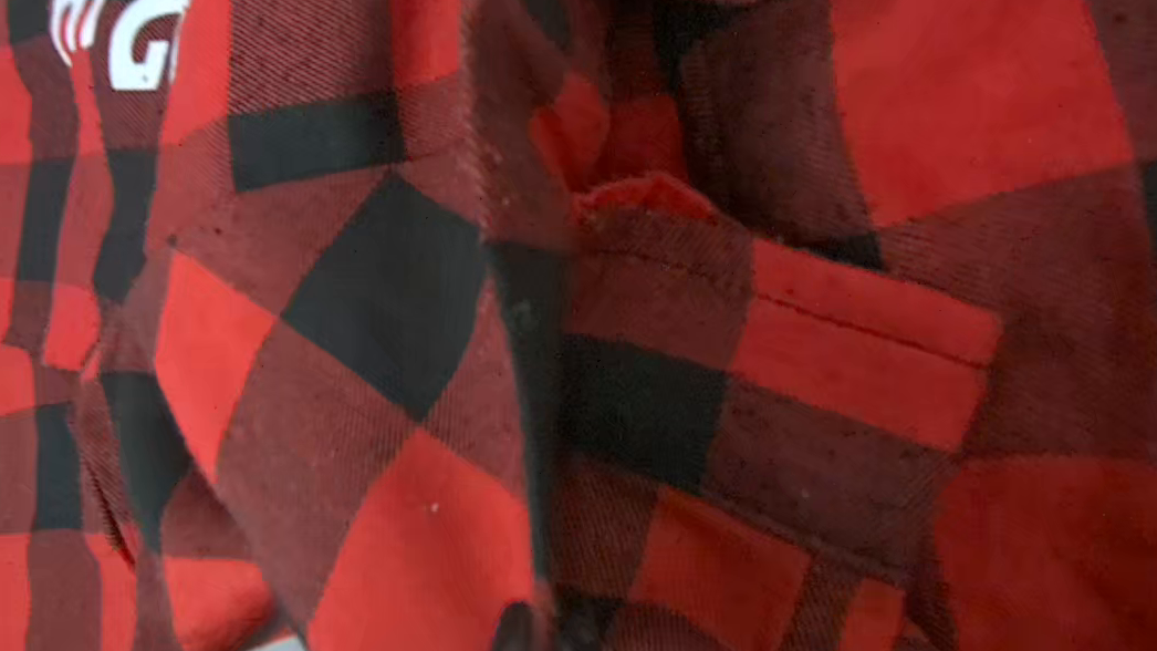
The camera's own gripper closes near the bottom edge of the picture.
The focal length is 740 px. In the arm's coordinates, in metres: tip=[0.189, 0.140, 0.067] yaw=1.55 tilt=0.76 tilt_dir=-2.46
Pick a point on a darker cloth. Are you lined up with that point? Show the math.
Darker cloth: pixel (851, 336)
Where the gripper would land if it went straight down: (674, 532)
Error right in the picture ~ 0.034 m
Error up in the picture ~ 0.035 m
Picture right, in the arm's axes = (cos(yaw), sin(yaw)) = (cos(1.55), sin(1.55)) = (0.021, 1.000)
Picture up, in the arm's axes = (-sin(yaw), cos(yaw)) = (-1.000, 0.021)
Move = error right * picture right + error up * picture up = 0.034 * (0.021, 1.000) + 0.035 * (-1.000, 0.021) = (-0.034, 0.035) m
New position = tip + move = (0.189, 0.140) + (-0.034, 0.035) = (0.155, 0.175) m
Distance to move = sqrt((-0.034)**2 + 0.035**2) = 0.049 m
Lined up (within 0.02 m)? 0.049 >= 0.02, so no
